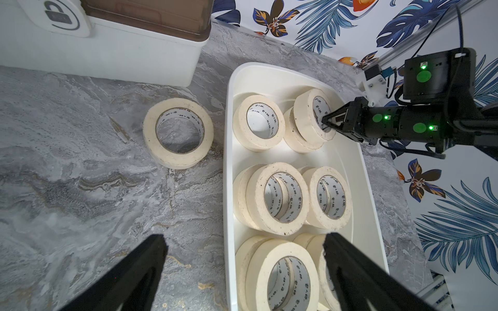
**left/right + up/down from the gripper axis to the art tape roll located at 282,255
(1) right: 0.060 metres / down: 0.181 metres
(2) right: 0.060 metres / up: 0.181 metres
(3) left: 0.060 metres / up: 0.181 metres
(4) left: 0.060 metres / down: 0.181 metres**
1

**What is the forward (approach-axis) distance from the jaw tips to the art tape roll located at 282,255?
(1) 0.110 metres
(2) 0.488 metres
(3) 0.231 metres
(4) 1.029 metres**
1

